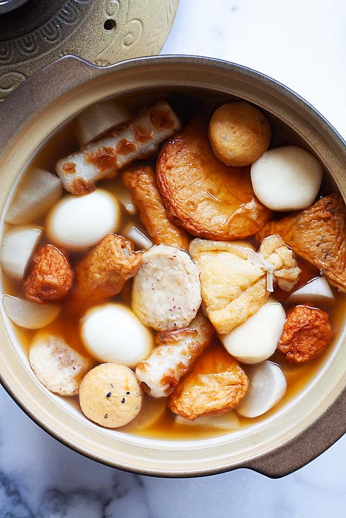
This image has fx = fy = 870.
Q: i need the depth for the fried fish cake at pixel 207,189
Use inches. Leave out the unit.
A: 24.1
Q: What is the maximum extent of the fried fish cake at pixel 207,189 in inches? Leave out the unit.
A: 3.4
